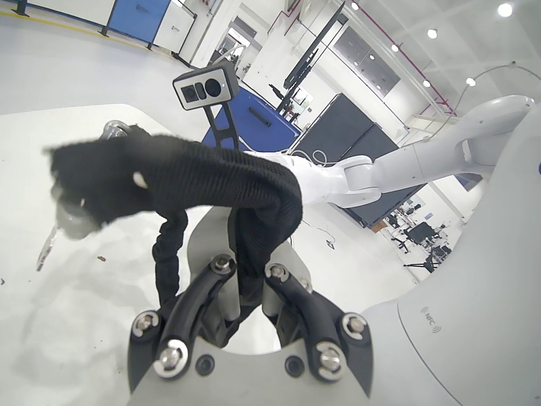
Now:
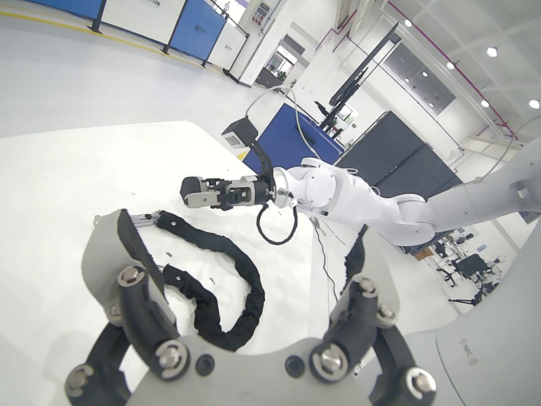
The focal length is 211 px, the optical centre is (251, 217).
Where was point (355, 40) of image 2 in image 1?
[305, 23]
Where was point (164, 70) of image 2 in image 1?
[104, 54]
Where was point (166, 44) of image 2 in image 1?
[105, 25]
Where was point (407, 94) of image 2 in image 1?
[356, 77]
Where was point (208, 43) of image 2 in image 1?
[152, 24]
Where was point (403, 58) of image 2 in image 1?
[351, 41]
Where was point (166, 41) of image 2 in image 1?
[104, 23]
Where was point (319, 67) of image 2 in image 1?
[272, 50]
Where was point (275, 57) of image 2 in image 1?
[227, 40]
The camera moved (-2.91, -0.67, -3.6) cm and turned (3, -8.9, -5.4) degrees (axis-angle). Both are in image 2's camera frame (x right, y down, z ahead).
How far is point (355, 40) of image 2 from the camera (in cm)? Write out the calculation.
In image 1: (305, 23)
Lens distortion: too large to triangulate
Depth by eye ~ 506.5 cm
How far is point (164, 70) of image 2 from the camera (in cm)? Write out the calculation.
In image 1: (104, 54)
Lens distortion: too large to triangulate
Depth by eye ~ 296.0 cm
